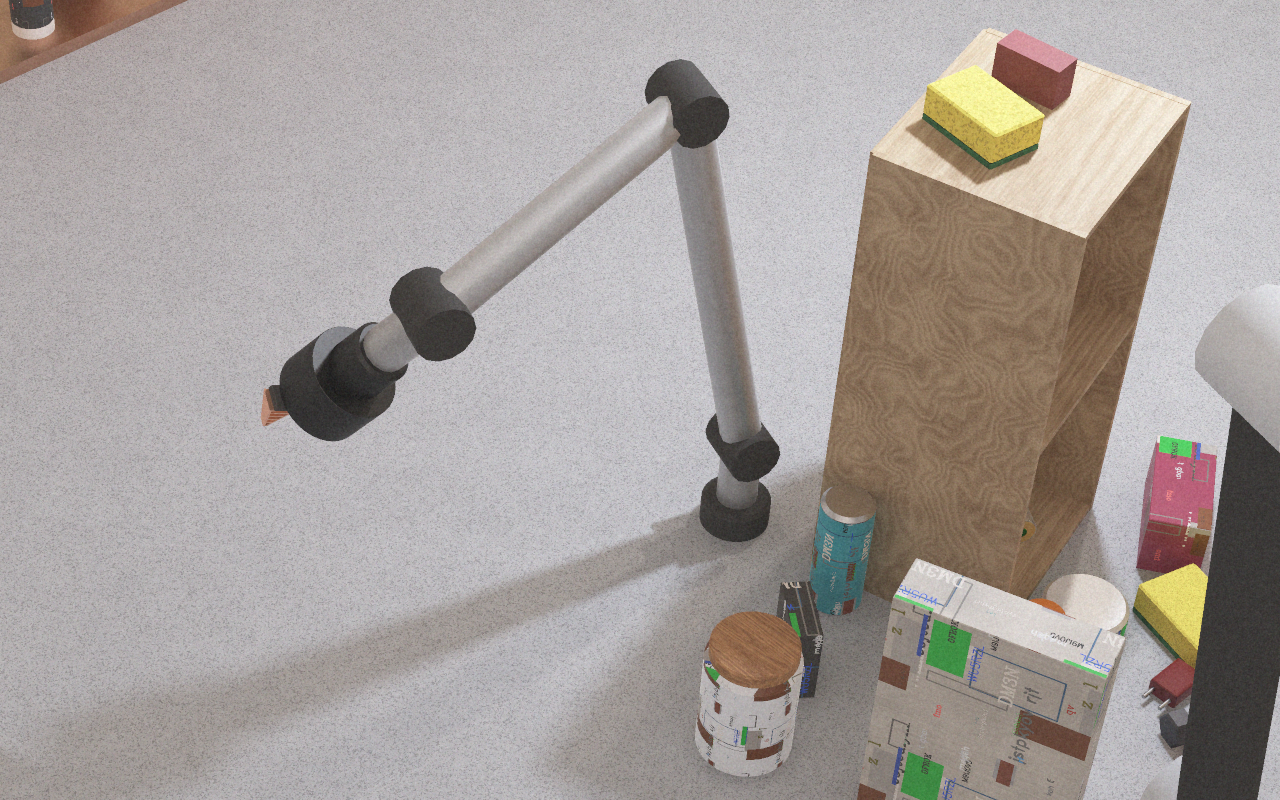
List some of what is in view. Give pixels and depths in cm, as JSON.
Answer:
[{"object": "jar", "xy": [749, 694], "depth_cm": 227.8}, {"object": "can", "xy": [842, 548], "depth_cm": 244.7}]

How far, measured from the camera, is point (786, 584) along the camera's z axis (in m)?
2.421

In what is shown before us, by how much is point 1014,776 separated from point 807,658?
26.4cm

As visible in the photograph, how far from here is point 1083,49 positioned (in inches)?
128.51

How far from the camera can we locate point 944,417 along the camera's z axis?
2.353 m

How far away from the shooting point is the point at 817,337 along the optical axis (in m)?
2.821

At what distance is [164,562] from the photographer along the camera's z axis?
251.5 centimetres

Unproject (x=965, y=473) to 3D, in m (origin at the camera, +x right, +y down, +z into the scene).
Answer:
(0.299, 0.067, 2.379)

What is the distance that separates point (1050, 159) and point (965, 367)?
0.203 metres

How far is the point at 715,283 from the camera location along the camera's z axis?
2.343 meters

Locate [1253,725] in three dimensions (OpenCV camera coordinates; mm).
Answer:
(477, 253, 2017)

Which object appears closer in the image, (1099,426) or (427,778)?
(427,778)

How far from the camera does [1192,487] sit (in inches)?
101.42

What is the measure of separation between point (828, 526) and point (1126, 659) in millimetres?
324

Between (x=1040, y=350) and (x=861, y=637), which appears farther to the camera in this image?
(x=861, y=637)

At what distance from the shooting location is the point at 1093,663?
6.879 ft

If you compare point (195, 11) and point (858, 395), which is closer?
point (858, 395)

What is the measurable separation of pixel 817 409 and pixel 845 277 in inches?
8.89
